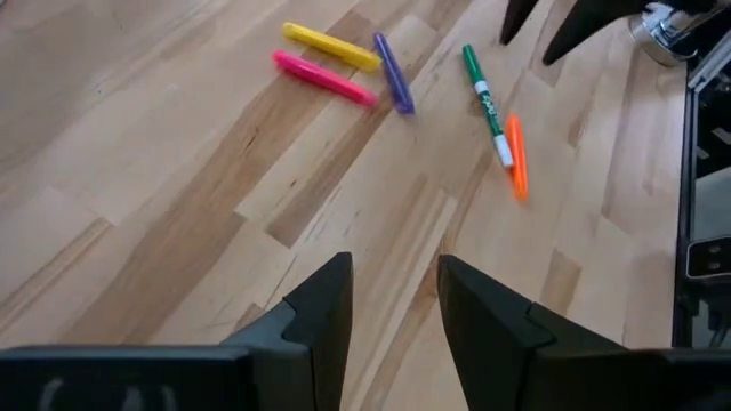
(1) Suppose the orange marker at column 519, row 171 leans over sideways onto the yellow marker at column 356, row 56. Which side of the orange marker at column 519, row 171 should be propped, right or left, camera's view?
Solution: left
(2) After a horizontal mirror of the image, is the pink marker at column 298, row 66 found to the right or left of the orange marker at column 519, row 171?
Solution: right
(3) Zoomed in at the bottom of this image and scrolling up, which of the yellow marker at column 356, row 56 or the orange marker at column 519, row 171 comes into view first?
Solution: the orange marker
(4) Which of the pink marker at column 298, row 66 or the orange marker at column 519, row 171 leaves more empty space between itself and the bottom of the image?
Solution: the pink marker
